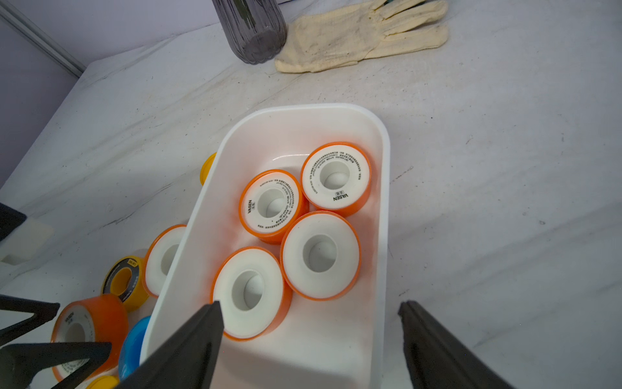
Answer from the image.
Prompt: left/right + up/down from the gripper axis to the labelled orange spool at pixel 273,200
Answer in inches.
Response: Left: 1.5 inches / down: 1.2 inches

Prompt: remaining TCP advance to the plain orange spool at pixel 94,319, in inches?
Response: 2.7 inches

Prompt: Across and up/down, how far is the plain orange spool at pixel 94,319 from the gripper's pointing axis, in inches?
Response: Left: 8.0 inches / down: 4.2 inches

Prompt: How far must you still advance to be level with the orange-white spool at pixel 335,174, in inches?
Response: 6.1 inches

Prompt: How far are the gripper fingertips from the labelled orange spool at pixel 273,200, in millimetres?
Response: 156 millimetres

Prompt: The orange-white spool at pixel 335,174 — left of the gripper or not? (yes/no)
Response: No

